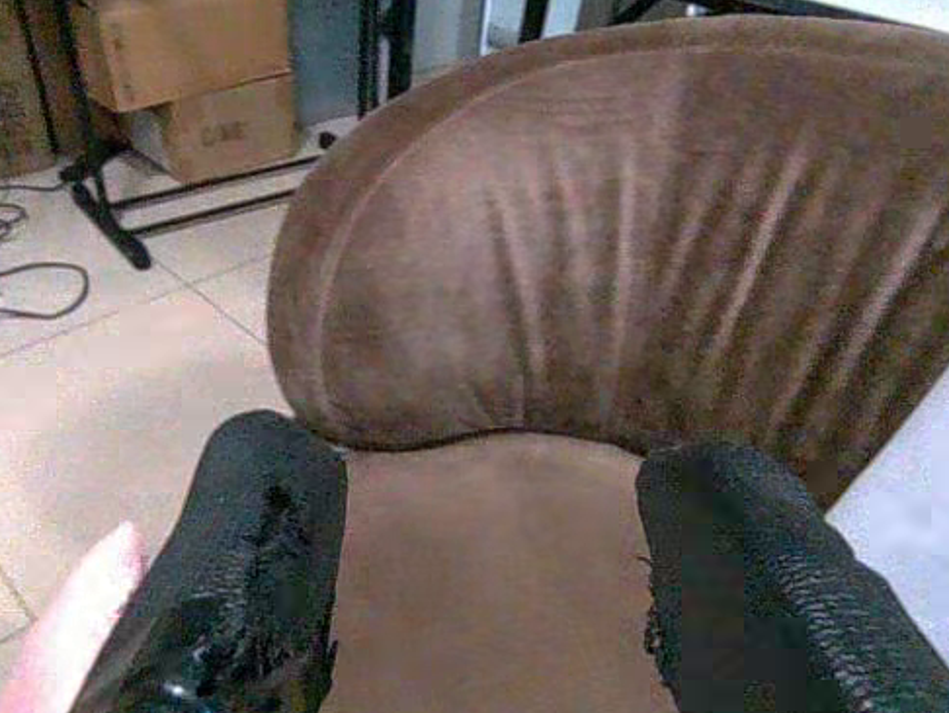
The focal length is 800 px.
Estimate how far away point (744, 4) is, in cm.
76.9
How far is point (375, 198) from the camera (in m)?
0.625
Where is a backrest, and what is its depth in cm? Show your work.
Pixel: (641, 237)
Edge pixels: (638, 453), (691, 20)
Size in the image = √((691 − 638)² + (453 − 20)²) = 436 px
True size ≈ 37.7 cm
Depth = focal length × true size ÷ size in the image = 800 × 37.7 ÷ 436 = 69.2 cm
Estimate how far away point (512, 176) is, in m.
0.645
